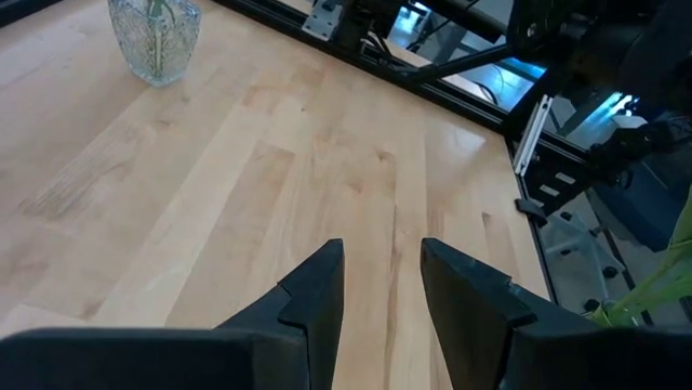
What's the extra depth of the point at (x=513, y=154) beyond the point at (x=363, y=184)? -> About 22.0 cm further away.
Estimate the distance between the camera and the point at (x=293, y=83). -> It's roughly 53.9 cm from the lens.
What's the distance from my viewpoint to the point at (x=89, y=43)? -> Its depth is about 42.3 cm.
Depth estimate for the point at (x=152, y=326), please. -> Close to 26.7 cm.
